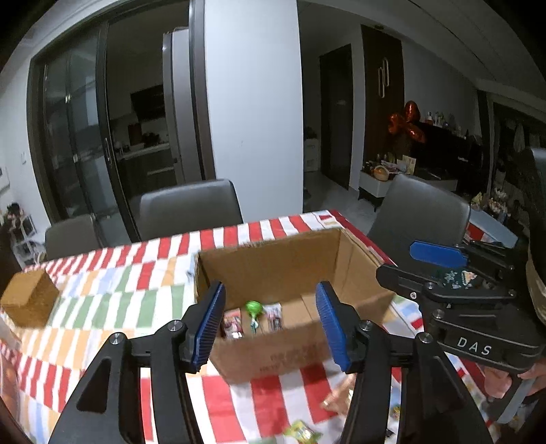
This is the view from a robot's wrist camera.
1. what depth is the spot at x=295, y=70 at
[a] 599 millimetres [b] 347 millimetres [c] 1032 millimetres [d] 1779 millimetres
[c] 1032 millimetres
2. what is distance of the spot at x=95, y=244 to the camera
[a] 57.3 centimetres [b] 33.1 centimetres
[a] 57.3 centimetres
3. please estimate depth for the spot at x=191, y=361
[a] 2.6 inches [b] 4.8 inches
[a] 2.6 inches
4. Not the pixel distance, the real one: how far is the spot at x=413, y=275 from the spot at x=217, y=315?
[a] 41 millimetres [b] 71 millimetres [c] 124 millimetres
[c] 124 millimetres
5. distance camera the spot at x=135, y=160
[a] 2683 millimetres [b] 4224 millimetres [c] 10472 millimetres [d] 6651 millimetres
[a] 2683 millimetres
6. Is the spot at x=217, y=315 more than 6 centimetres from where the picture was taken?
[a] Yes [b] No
[a] Yes
